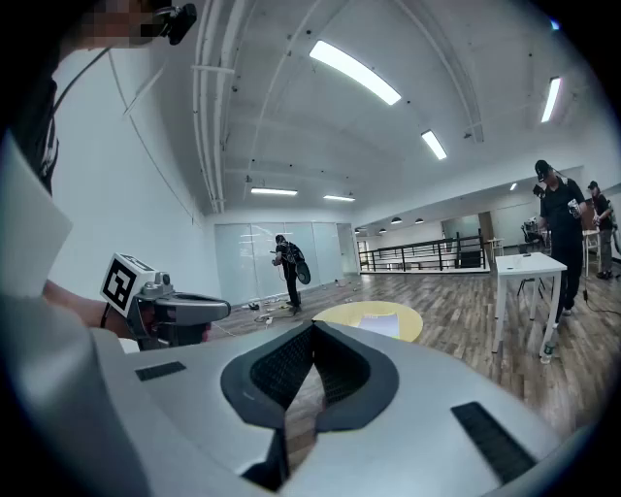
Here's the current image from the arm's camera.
deeper object, pixel (359,298) vs pixel (320,244): pixel (320,244)
additional distance pixel (342,175) beyond pixel (212,183) (cm): 219
depth to pixel (357,259) (cm): 603
pixel (342,175)–pixel (257,139) distance (cm): 293
